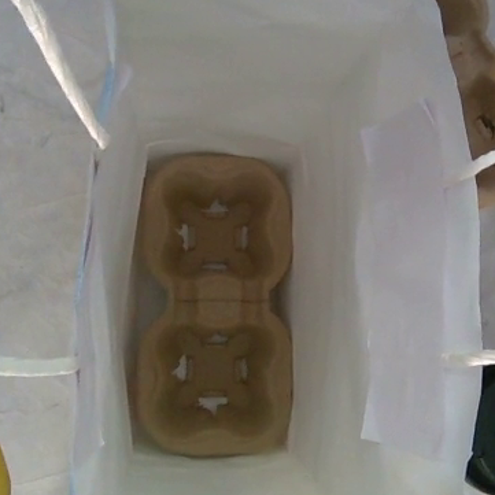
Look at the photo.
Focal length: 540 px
Sideways, where's the brown cup carrier located at (215, 379) compared to the fingertips in centimetres? Number only. Positive means right.
Answer:
-4.5
What depth does the camera see the bag located at (300, 70) at in centimetres? Number only.
Answer:
25.4
Is the arm lined up on the bag located at (300, 70), give or take 3 centimetres?
Answer:
no
